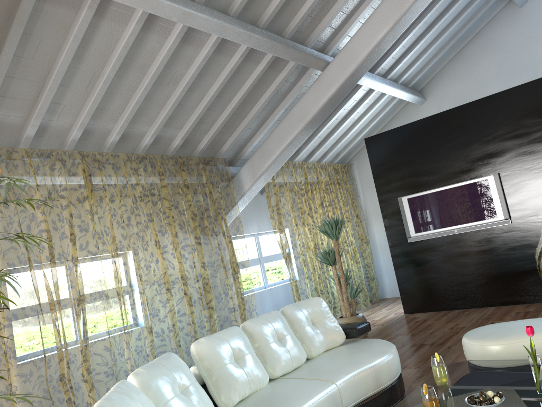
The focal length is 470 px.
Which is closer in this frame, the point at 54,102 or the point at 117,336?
the point at 54,102

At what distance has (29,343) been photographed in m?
7.88

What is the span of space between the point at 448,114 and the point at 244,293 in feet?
22.2

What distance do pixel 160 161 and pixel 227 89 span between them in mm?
5326

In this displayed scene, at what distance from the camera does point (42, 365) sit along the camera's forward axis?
8.27 m

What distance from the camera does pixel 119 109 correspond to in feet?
15.1

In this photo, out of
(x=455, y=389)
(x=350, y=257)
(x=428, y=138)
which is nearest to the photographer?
(x=455, y=389)

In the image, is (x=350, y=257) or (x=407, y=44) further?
(x=350, y=257)

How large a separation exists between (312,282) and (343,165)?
4.39 metres

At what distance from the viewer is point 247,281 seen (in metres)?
10.8

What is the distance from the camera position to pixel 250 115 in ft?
19.3

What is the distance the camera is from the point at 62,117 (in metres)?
4.29

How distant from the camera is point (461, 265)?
6171mm

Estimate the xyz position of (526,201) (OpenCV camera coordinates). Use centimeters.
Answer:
(309, -3, 568)

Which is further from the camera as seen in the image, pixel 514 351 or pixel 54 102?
pixel 54 102

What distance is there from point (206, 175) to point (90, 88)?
11711mm

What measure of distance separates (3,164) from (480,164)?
830 centimetres

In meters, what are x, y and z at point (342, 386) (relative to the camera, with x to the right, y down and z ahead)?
(0.45, 1.14, 2.94)

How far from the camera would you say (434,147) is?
6327 millimetres

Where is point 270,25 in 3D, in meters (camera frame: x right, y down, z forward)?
(0.00, -1.82, 4.81)

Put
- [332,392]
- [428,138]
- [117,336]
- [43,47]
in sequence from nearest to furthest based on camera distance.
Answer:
1. [332,392]
2. [43,47]
3. [428,138]
4. [117,336]

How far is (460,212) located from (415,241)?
2.47 feet

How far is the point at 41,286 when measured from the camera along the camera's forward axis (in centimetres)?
894
